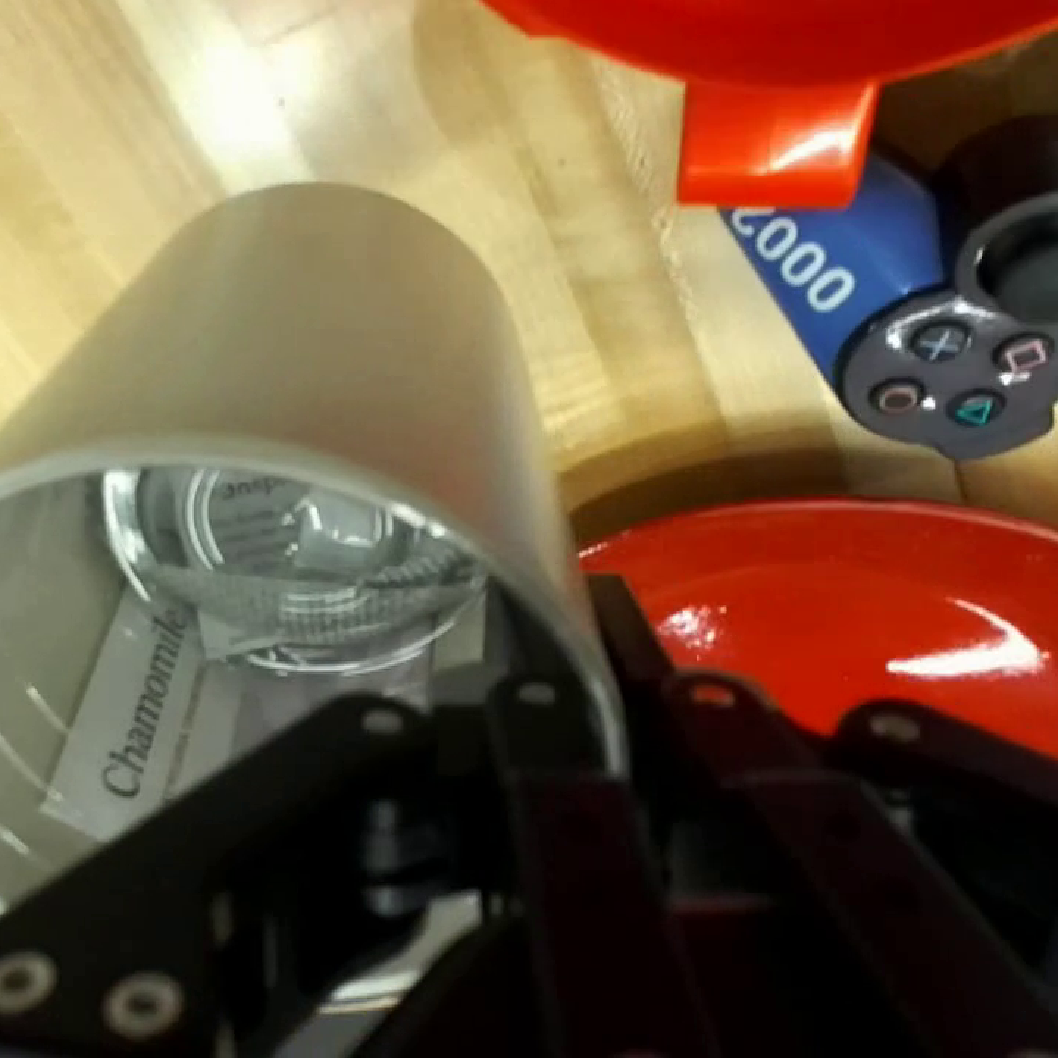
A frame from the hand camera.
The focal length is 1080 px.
Operator: Which way in the image, up or down, should the robot move the plate near (860, 600) to put it at the handle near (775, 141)?
a) down
b) up
Robot: b) up
Operator: is the handle less than 0.97 cm across
a) No
b) Yes
Robot: a) No
Operator: If a person carried the plate near (860, 600) to the handle, would they be moving it farther from the camera or closer to the camera?
a) closer
b) farther
Robot: a) closer
